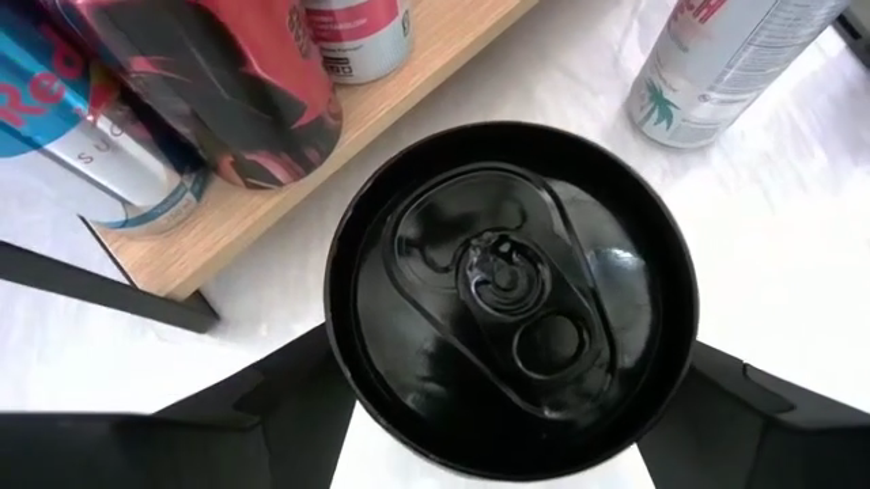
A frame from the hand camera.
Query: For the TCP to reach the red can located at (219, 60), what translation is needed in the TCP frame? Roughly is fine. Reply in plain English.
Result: 7 cm to the left, 6 cm up and 4 cm forward from the fingertips.
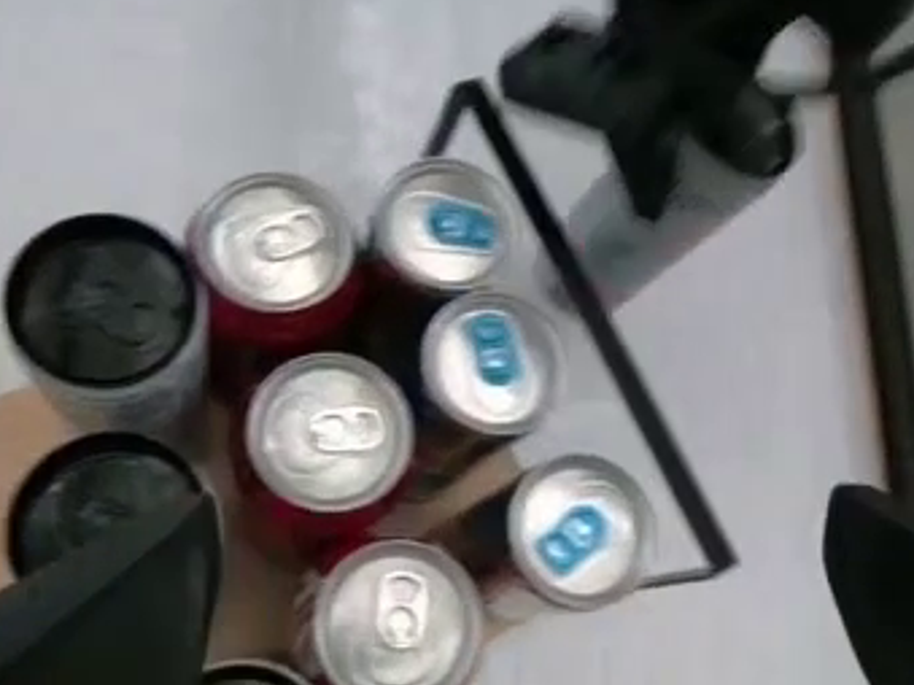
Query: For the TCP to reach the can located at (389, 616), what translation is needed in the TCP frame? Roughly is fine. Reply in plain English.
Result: 2 cm to the left, 11 cm down and 15 cm forward from the fingertips.
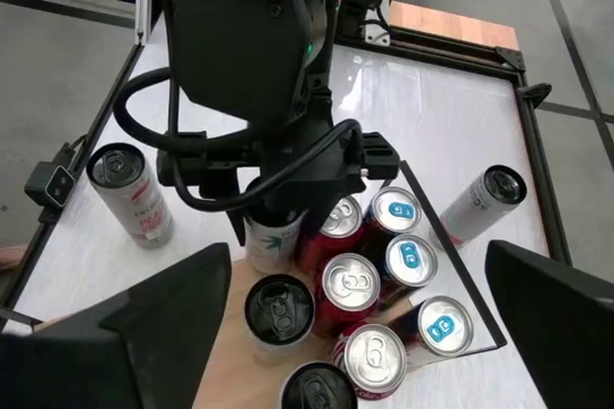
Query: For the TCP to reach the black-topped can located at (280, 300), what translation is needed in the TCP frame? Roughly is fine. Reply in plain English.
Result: 4 cm to the left, 12 cm down and 15 cm forward from the fingertips.
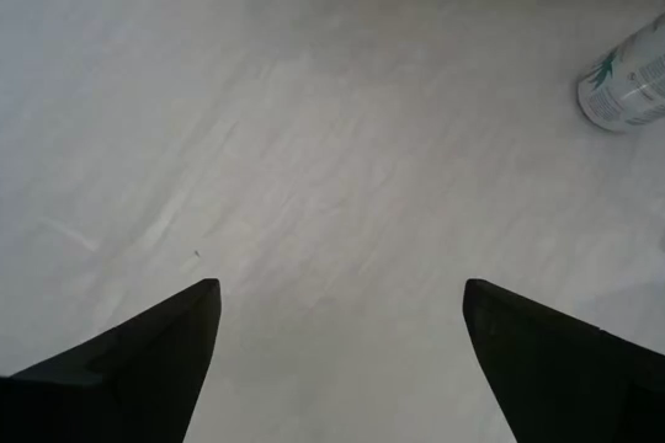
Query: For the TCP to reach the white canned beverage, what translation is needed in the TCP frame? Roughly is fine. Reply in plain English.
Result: 19 cm to the right, 5 cm up and 16 cm forward from the fingertips.
